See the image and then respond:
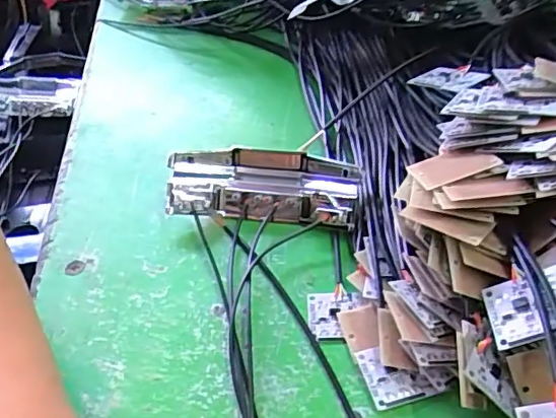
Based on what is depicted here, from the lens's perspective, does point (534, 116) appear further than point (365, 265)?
No

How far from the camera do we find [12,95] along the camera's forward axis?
554mm

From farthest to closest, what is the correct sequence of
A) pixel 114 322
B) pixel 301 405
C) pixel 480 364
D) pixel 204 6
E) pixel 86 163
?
1. pixel 204 6
2. pixel 86 163
3. pixel 114 322
4. pixel 301 405
5. pixel 480 364

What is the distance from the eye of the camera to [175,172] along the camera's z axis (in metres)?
0.297

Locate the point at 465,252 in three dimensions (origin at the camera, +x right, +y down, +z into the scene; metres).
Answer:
(0.071, 0.016, 0.216)

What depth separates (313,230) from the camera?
0.927 ft

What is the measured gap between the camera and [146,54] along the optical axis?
1.414 ft

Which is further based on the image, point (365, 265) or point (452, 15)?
point (452, 15)

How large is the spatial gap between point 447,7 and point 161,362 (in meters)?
0.266

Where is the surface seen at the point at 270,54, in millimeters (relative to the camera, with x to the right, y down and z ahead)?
(-5, -111, 412)

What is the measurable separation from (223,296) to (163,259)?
0.040 meters

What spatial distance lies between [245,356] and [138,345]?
4.8 centimetres

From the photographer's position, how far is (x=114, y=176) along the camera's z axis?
332 mm

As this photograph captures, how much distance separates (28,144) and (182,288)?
1.192ft

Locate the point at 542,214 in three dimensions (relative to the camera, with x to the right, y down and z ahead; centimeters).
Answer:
(10.1, 0.2, 21.8)

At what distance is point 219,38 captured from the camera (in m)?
0.431

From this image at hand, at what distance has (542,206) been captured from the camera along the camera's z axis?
0.715 feet

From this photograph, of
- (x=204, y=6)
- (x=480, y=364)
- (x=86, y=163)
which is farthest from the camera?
(x=204, y=6)

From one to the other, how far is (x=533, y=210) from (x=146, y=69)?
0.297 m

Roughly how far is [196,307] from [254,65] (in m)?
0.204

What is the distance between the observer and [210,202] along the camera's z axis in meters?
0.297

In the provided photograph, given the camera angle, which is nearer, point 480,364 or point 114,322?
point 480,364

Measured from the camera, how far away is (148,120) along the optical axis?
370mm
